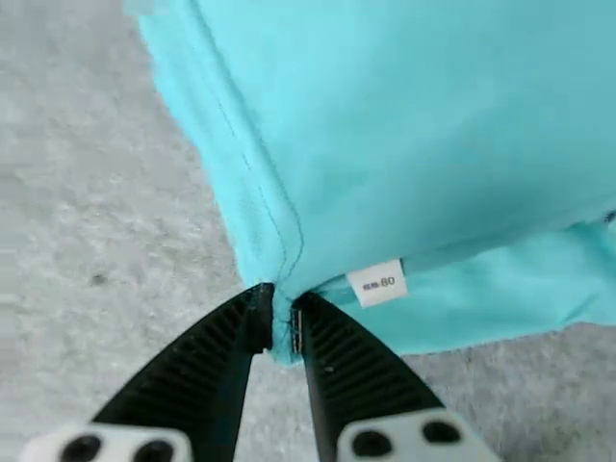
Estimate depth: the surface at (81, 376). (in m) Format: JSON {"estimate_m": 0.205}
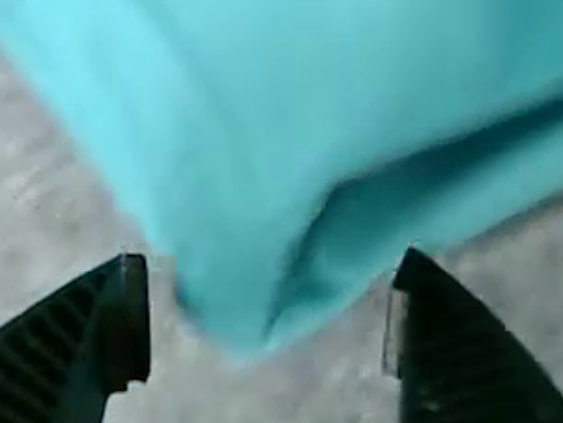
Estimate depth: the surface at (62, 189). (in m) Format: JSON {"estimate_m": 0.149}
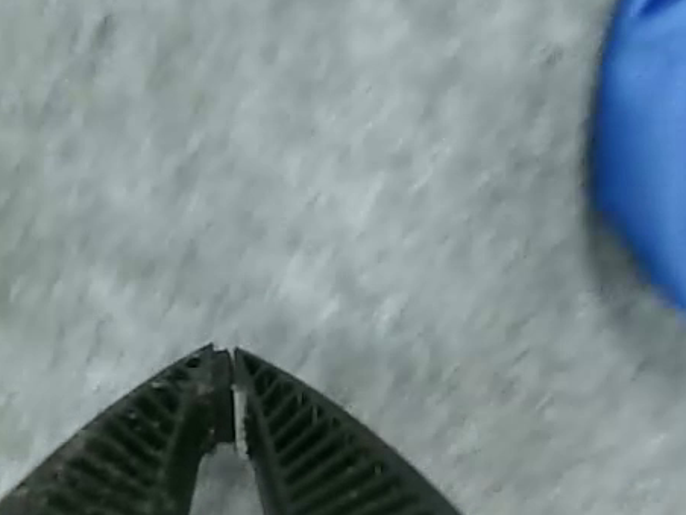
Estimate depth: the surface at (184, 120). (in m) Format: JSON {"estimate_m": 0.133}
